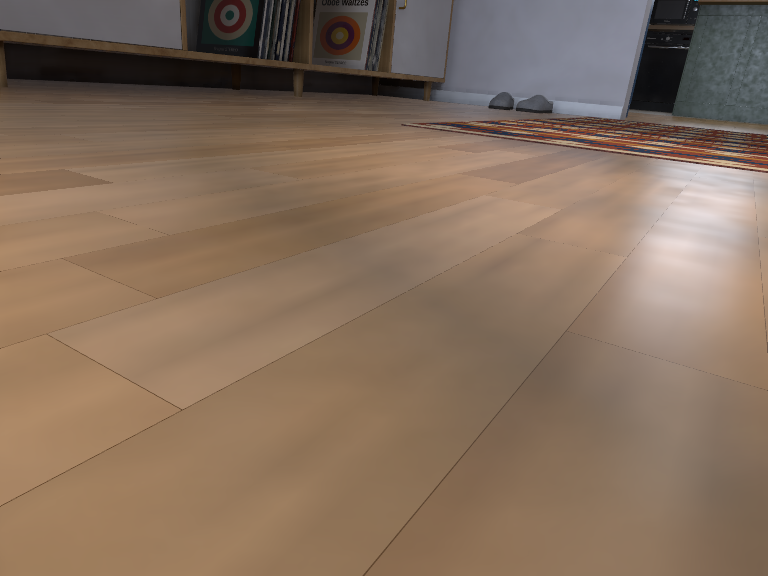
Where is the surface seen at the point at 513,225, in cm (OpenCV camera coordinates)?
(8.7, -4.2, 35.9)

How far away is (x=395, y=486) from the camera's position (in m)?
0.119

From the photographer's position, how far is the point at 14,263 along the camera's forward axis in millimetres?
225

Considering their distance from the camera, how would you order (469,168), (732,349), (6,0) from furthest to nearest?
(6,0) > (469,168) > (732,349)

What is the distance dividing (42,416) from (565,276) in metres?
0.223

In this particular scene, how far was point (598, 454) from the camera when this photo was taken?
135 mm

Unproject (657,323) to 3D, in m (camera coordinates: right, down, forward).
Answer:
(0.112, 0.014, 0.219)

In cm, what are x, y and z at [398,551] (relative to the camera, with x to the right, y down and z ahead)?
(0.3, 5.0, 10.2)

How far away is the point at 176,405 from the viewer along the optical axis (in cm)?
14.0

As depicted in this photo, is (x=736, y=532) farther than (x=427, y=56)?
No

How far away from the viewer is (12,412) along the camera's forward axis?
13.2 centimetres

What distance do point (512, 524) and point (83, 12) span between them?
62.56 inches

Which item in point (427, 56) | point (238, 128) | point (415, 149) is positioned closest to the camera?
point (415, 149)

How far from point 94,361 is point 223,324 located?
0.139 ft

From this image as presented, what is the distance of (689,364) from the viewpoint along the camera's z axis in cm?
18.6

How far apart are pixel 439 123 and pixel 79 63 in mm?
1312

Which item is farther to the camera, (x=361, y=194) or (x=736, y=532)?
(x=361, y=194)

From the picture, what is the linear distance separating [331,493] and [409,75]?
8.880 ft

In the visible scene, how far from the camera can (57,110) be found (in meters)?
0.839

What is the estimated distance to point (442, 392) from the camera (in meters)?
0.157

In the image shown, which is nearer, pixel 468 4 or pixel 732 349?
pixel 732 349

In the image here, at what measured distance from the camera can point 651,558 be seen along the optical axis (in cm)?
10.6

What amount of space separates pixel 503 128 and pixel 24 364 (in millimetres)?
1200
